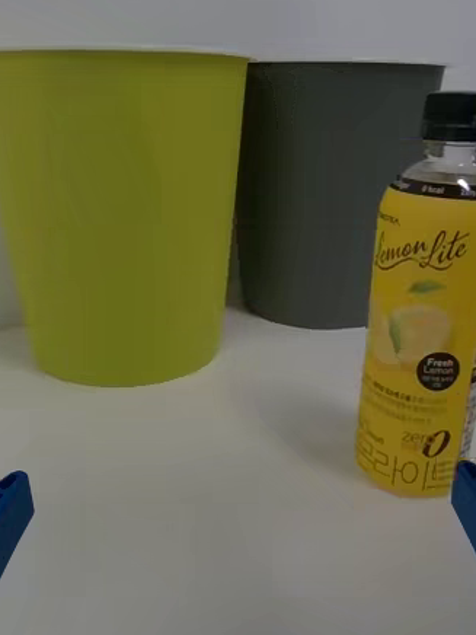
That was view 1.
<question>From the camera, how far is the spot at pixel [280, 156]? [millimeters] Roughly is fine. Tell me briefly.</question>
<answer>About 475 mm.</answer>
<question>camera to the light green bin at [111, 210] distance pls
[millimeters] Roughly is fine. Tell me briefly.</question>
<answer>Depth: 370 mm.</answer>
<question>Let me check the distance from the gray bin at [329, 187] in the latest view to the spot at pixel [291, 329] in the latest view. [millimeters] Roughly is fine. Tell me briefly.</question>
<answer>Somewhere around 137 mm.</answer>
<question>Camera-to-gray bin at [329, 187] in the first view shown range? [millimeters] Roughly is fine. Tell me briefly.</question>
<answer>I'd say 475 mm.</answer>
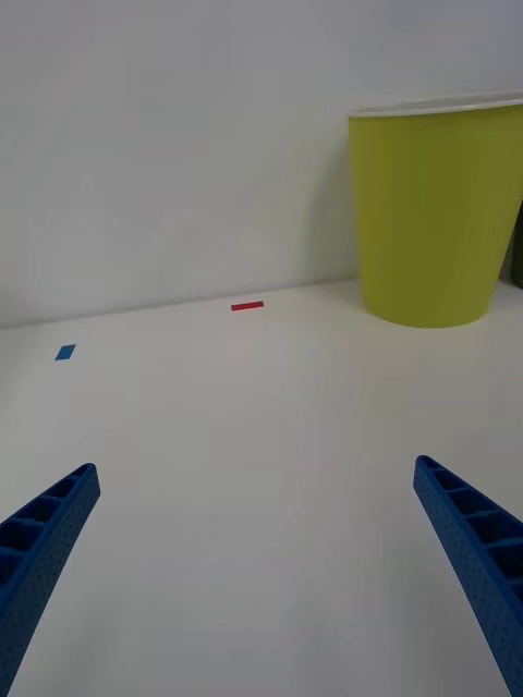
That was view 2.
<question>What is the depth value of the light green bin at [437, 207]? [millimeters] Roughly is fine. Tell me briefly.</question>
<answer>Somewhere near 425 mm.</answer>
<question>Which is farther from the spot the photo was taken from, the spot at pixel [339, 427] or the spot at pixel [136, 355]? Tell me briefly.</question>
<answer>It would be the spot at pixel [136, 355].</answer>
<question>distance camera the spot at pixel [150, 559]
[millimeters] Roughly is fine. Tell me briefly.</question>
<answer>I'd estimate 268 mm.</answer>
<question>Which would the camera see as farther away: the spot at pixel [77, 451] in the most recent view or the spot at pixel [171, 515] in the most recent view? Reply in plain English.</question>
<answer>The spot at pixel [77, 451] in the most recent view, I'd say.</answer>
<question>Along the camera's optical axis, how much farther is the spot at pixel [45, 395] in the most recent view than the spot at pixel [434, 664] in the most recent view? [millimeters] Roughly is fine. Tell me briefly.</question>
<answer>The gap is 258 mm.</answer>
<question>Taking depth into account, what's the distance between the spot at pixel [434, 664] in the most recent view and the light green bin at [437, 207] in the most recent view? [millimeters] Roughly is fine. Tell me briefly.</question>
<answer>Close to 380 mm.</answer>
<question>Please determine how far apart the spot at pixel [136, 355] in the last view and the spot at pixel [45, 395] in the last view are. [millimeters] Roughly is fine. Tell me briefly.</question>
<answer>Roughly 109 mm.</answer>
